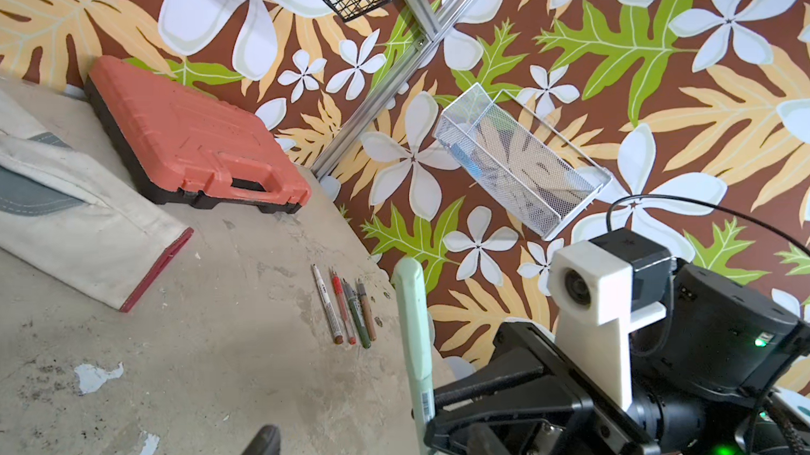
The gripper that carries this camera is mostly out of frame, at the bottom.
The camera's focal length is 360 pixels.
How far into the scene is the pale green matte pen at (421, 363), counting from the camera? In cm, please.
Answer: Depth: 17.1 centimetres.
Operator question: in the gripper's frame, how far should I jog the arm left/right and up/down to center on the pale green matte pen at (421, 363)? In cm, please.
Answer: The gripper should go 2.2 centimetres to the right and 3.7 centimetres down.
